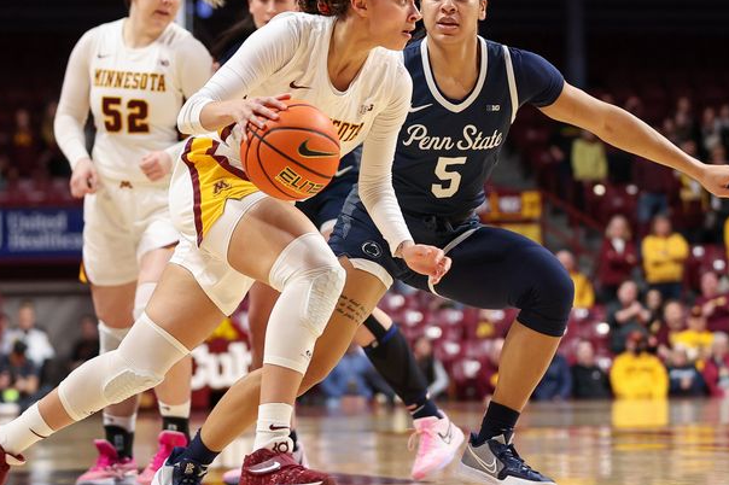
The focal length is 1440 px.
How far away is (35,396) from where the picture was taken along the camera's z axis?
14.0 metres

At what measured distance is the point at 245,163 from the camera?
441 cm

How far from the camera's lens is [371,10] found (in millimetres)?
4644

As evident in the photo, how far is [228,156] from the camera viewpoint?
4787mm

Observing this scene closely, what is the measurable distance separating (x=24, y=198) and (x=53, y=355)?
2.31m

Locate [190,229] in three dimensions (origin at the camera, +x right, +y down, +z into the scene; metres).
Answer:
(-0.58, -0.04, 4.75)

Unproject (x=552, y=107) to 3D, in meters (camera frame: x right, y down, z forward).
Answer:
(0.72, -0.52, 5.59)

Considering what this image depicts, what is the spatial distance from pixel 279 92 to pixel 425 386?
7.42ft

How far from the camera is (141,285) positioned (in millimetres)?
6189

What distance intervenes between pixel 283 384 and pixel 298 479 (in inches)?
12.8

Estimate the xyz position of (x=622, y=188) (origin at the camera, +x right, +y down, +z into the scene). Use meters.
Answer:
(3.43, -0.71, 19.26)

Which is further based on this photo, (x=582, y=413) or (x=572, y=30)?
(x=572, y=30)

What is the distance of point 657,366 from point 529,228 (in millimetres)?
3627

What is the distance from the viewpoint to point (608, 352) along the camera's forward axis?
52.0 ft

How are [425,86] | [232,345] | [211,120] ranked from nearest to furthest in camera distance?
1. [211,120]
2. [425,86]
3. [232,345]

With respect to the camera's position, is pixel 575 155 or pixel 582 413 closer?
pixel 582 413

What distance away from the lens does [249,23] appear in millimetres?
6482

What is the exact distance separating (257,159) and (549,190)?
52.7 feet

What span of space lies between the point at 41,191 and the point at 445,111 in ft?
43.4

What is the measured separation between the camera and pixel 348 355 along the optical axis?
14.9 m

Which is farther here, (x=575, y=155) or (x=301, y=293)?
(x=575, y=155)

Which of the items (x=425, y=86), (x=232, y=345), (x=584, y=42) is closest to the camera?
(x=425, y=86)

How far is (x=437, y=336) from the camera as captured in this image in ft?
50.3
